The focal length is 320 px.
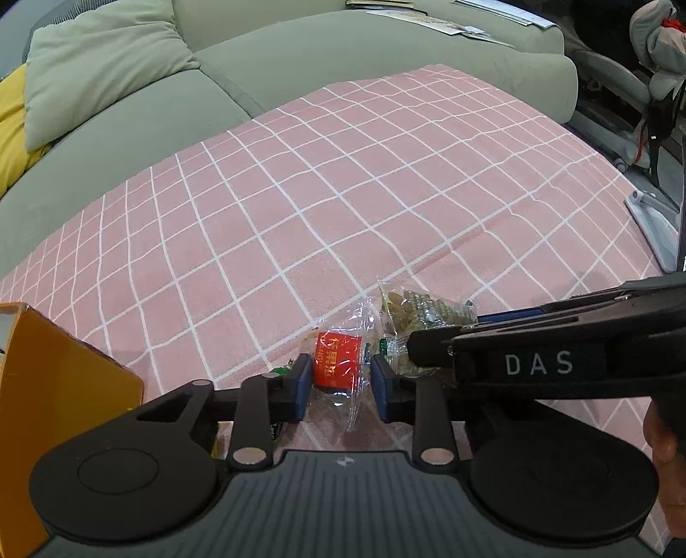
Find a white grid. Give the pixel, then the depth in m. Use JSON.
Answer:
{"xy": [386, 171], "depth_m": 0.274}

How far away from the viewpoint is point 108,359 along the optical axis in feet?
0.495

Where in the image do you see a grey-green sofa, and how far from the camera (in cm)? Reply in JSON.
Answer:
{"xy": [206, 99], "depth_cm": 42.8}

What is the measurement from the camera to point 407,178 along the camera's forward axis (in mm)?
268

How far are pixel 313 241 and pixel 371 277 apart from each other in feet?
0.176

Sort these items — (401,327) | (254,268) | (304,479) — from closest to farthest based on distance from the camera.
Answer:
1. (304,479)
2. (401,327)
3. (254,268)

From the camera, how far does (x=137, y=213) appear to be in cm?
27.8

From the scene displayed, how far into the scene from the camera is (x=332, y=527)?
40 millimetres

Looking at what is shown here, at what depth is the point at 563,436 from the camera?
5.4cm

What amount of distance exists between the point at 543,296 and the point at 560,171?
0.174 meters

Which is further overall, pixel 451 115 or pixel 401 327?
pixel 451 115

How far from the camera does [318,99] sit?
1.223ft

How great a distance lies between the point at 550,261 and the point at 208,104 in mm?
507

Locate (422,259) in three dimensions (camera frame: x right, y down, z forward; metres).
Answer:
(0.055, -0.019, 0.221)

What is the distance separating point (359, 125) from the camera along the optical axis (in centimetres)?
32.1

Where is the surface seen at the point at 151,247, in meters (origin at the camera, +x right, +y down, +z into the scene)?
(-0.173, -0.036, 0.247)

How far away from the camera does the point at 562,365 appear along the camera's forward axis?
0.064m

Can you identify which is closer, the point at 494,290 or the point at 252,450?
the point at 252,450

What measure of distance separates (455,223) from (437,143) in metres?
0.113

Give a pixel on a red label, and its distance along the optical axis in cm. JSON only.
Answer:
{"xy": [337, 360], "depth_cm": 14.6}
